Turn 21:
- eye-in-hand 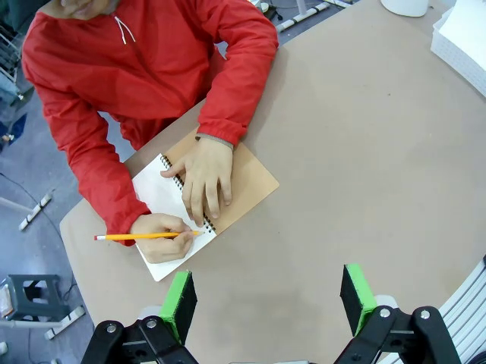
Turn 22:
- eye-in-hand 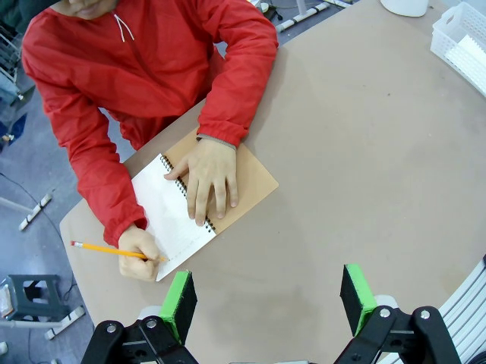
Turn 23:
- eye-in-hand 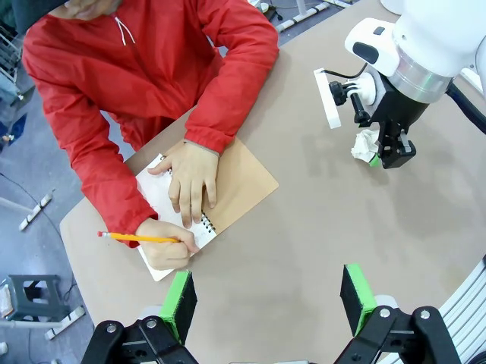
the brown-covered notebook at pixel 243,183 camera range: 18.8 inches.
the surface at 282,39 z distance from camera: 67.3 inches.
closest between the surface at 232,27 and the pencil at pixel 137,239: The pencil at pixel 137,239.
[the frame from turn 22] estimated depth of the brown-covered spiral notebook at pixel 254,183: 18.6 inches.
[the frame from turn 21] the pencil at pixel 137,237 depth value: 16.4 inches.
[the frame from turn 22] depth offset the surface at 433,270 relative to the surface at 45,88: -2.7 inches.
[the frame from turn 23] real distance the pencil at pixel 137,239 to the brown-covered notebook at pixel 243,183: 7.9 inches.
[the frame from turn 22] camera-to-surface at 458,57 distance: 15.6 inches.
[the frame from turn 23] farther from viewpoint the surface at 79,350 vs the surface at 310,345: The surface at 79,350.
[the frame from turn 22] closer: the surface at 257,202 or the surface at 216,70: The surface at 257,202.
